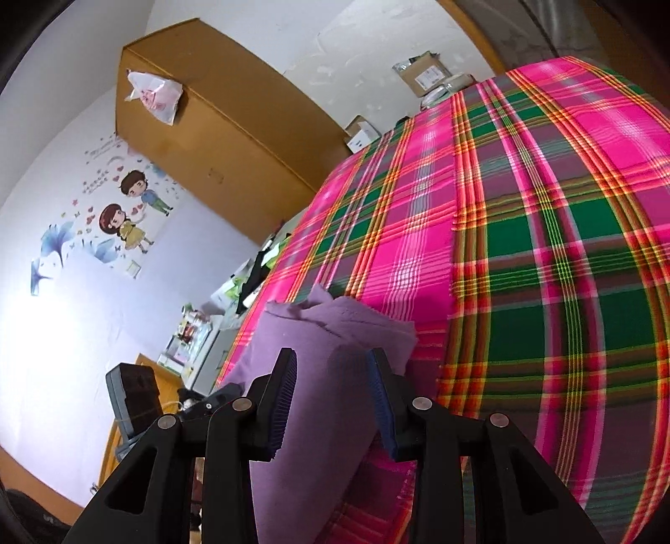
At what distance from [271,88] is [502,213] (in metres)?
1.433

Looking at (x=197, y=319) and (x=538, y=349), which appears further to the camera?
(x=197, y=319)

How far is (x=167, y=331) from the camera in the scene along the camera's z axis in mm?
1374

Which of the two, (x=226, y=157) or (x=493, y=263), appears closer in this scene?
(x=493, y=263)

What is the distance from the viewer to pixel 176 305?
143.2cm

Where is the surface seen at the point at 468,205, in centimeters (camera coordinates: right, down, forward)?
(12.9, -7.8, 21.5)

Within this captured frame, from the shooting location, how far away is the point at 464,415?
12.3cm

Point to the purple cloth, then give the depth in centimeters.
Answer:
(318, 419), 15.8 centimeters

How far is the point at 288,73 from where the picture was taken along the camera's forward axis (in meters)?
1.105

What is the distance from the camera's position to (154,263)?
4.466 feet

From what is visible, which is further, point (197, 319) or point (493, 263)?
point (197, 319)

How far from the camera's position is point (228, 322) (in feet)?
3.416

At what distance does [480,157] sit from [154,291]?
67.71 inches

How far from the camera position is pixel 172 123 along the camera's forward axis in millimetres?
921

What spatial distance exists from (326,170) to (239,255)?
901 mm

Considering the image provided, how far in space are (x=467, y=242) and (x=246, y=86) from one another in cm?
136.7

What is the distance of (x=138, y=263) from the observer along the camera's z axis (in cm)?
129.2

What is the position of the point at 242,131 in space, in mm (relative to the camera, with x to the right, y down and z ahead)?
(-410, -701, 957)

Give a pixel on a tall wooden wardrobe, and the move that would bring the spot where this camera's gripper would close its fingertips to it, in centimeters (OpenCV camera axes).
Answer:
(218, 126), offset (-53.9, -78.9, 81.6)
